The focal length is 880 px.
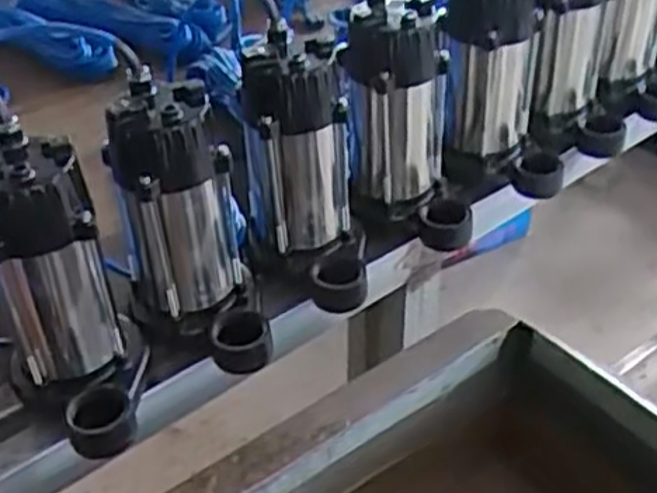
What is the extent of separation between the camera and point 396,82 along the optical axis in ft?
2.865

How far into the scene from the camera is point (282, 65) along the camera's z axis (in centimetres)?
82.2

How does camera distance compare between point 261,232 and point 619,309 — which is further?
point 619,309

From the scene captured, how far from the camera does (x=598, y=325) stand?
2.101 m

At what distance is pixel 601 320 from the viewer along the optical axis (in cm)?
210.2

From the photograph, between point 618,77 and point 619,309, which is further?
point 619,309

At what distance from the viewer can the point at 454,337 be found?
852mm

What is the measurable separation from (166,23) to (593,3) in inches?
26.33

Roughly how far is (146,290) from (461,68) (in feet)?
1.397

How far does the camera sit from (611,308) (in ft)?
6.966

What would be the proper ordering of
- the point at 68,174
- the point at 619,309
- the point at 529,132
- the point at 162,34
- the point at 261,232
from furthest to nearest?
the point at 619,309
the point at 162,34
the point at 529,132
the point at 261,232
the point at 68,174

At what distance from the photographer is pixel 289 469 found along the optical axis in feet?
2.441

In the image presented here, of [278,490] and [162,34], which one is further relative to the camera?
[162,34]

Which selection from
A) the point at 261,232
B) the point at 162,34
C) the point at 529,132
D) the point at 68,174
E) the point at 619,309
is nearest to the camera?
the point at 68,174

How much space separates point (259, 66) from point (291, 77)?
0.169ft

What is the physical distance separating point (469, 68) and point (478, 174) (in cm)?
13.7

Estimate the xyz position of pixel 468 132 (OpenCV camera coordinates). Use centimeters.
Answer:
(16.4, -13.3, 104.0)

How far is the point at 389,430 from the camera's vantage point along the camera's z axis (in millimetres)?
817

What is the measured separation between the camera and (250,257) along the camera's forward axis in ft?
3.055

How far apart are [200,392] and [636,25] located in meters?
0.727

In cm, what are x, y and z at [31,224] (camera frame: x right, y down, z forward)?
(-23.1, -1.7, 68.2)

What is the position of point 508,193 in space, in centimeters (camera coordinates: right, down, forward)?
(20.8, -6.2, 102.5)

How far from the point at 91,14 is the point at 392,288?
77.9 centimetres
